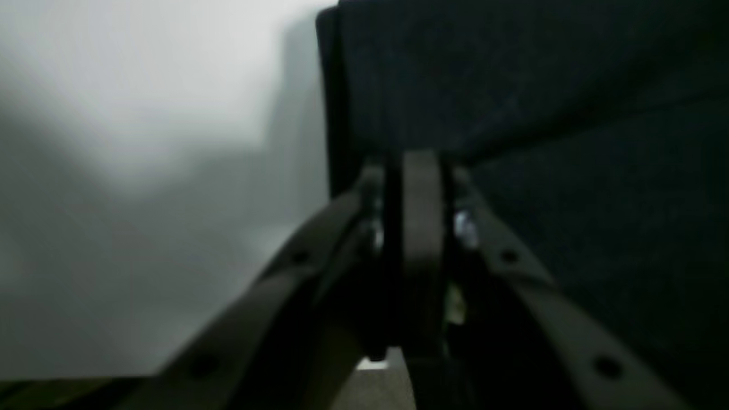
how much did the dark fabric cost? i can't tell its price from a photo.
The point at (x=48, y=84) — depth? Approximately 24.0 cm.
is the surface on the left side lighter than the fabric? yes, it's much lighter.
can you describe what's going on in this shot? a dark gripper reaches in from the bottom of the frame, right up against some dark fabric. the fabric lies on a pale, smooth surface with soft shadows across it. the picture is dim and a bit blurry, with a sliver of something greenish at the bottom left.
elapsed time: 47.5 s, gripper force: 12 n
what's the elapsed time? 47.5 s
